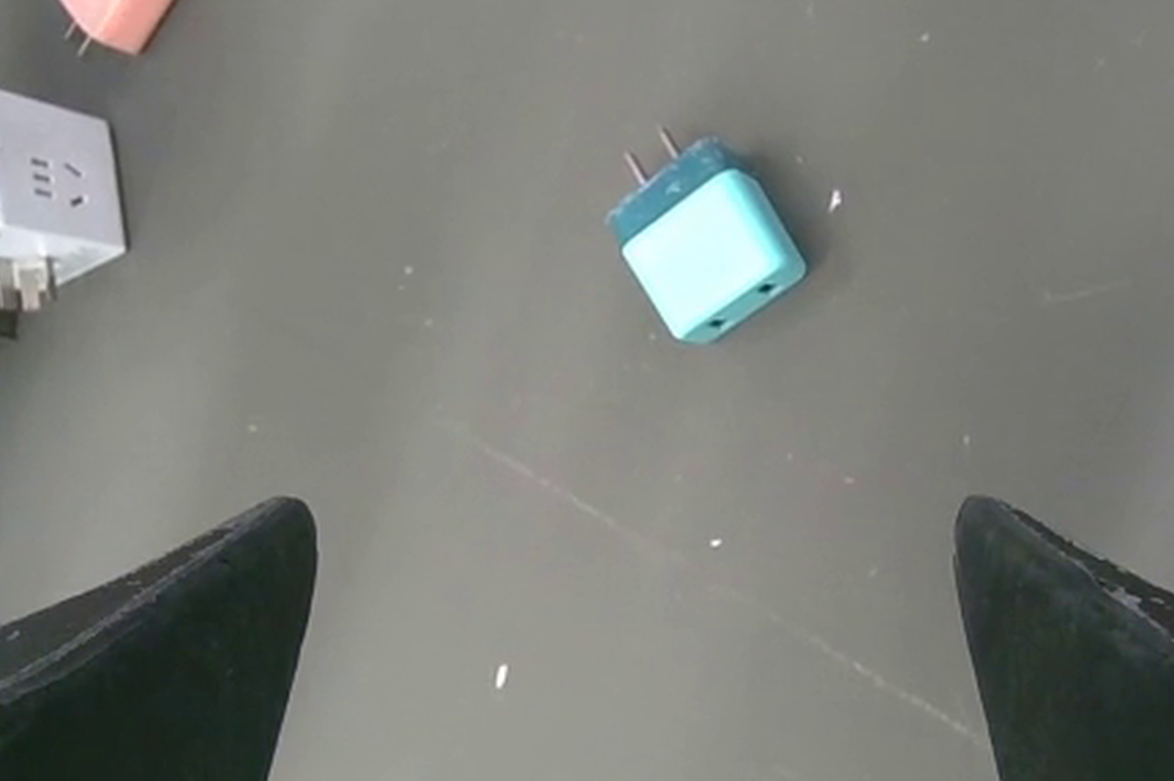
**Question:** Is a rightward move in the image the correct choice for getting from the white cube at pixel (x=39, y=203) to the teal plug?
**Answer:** Yes

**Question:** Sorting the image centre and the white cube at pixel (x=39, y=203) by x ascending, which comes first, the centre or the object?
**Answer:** The object

